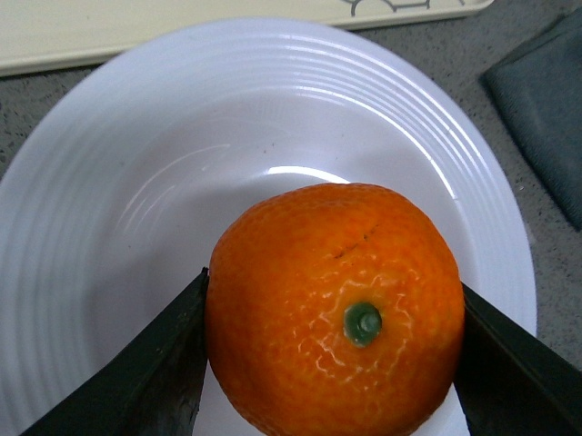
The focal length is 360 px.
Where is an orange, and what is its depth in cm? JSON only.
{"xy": [318, 250], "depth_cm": 7.5}
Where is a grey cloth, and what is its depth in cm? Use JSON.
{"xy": [536, 84], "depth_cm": 22.5}
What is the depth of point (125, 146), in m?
0.12
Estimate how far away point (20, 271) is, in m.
0.10
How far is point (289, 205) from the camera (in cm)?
8.6
